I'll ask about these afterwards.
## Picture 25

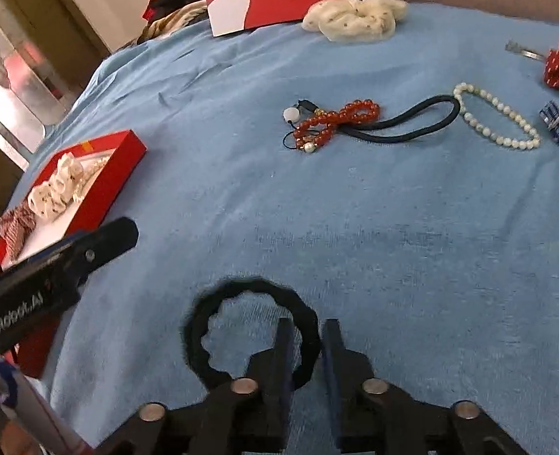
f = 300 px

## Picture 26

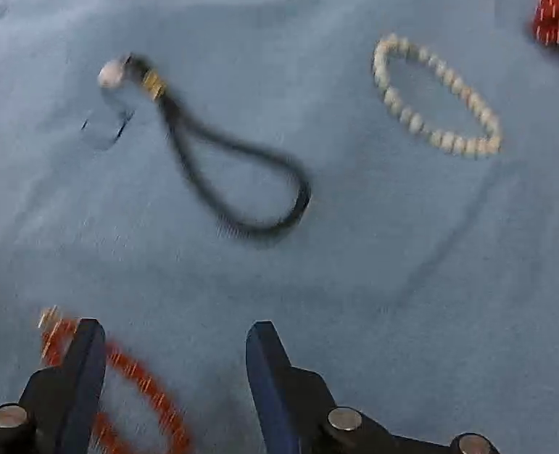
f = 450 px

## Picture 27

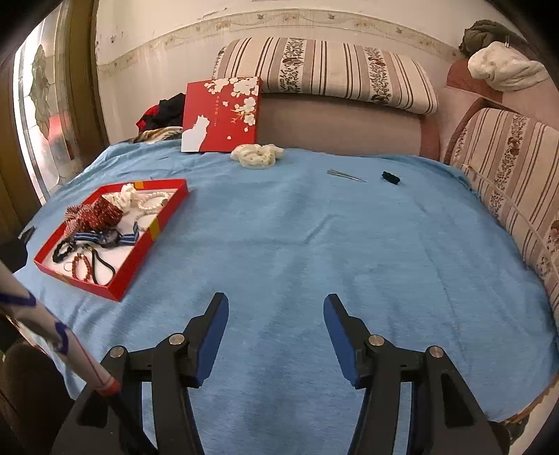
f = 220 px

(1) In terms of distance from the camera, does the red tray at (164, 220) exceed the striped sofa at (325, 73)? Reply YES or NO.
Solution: NO.
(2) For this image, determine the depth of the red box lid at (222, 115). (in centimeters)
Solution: 52.5
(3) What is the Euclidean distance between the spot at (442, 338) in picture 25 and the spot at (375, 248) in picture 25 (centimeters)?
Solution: 5.7
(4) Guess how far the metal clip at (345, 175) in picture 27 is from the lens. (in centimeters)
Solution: 45.3
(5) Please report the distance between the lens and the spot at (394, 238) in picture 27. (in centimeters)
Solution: 29.4
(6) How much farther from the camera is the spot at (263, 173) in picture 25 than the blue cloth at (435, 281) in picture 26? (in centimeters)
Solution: 4.7
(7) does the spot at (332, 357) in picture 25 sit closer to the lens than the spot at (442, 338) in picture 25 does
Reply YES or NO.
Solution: YES.
